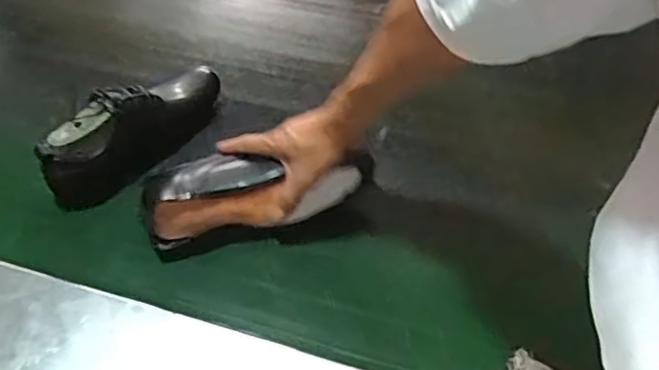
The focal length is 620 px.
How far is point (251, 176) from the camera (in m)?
0.675
